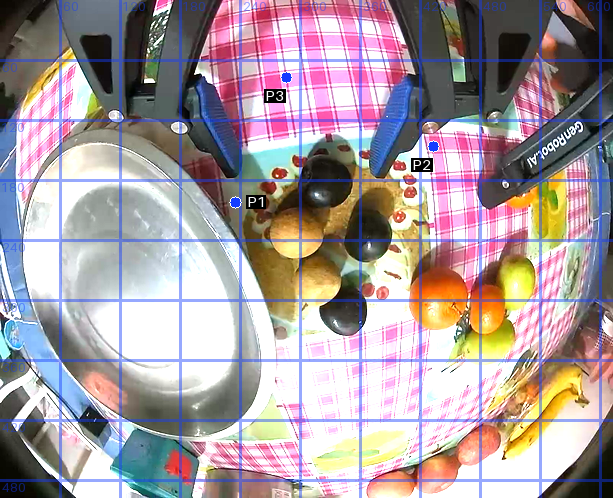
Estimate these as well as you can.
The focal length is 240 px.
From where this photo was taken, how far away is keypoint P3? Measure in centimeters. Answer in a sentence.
The depth is 11.3 cm.
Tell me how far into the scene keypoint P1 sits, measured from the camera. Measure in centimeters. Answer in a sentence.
I'd estimate 12.6 cm.
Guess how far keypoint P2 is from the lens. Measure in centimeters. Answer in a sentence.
I'd estimate 12.9 cm.
